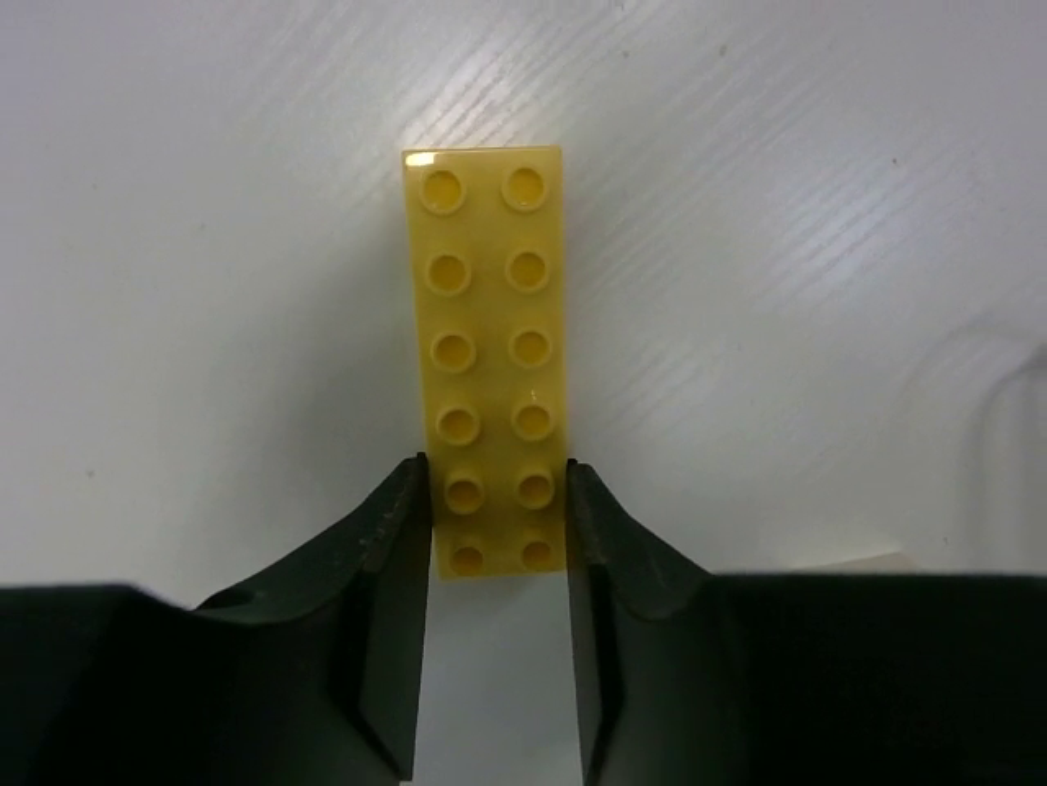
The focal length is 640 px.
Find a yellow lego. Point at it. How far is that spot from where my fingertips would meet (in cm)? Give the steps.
Where the fingertips would meet: pixel (500, 473), depth ≈ 14.9 cm
Yellow lego: pixel (485, 208), depth ≈ 12.5 cm
Forward = object depth - fingertip depth = 12.5 - 14.9 = -2.4 cm
Right of the fingertips ≈ -0.2 cm
Down from the fingertips ≈ -5.5 cm
Total distance = sqrt(forward^2 + right^2 + down^2) = sqrt((-2.4)^2 + (-0.2)^2 + (-5.5)^2) = 6.0 cm
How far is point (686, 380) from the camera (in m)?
0.15
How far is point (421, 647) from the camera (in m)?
0.12
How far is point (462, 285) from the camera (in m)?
0.13
